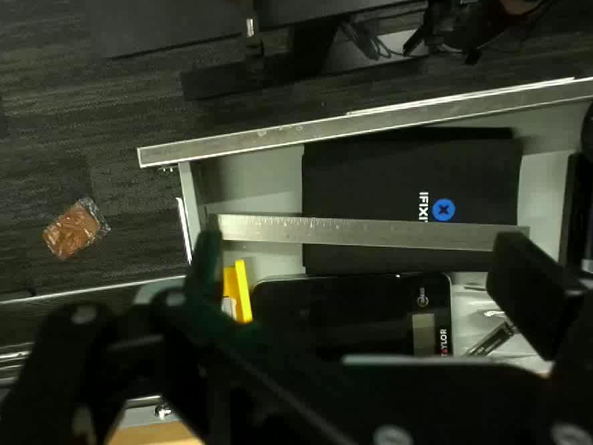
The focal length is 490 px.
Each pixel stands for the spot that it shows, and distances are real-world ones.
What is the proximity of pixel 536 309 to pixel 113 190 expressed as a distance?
4.220 ft

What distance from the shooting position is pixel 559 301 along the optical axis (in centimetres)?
12.9

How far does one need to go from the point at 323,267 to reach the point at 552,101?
0.263 metres

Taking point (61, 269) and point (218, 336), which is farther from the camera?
point (61, 269)

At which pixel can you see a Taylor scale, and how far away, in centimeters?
(349, 312), 50.6 centimeters

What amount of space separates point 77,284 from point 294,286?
100.8cm

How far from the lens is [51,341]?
94 mm

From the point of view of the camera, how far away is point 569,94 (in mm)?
465

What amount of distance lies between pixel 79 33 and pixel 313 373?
1.413m

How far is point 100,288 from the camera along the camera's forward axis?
1292 millimetres

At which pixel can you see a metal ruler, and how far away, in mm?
[367, 231], 493 mm

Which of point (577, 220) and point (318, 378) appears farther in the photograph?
point (577, 220)

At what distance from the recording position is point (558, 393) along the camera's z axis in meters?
0.080

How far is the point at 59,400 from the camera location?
0.080 m

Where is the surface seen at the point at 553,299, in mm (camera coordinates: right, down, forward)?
(66, 20, 131)

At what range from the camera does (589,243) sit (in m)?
0.485

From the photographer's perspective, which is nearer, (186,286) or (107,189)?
(186,286)

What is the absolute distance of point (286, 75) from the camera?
1.225m

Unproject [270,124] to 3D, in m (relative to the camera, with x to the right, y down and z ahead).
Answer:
(-0.068, -0.254, 1.274)
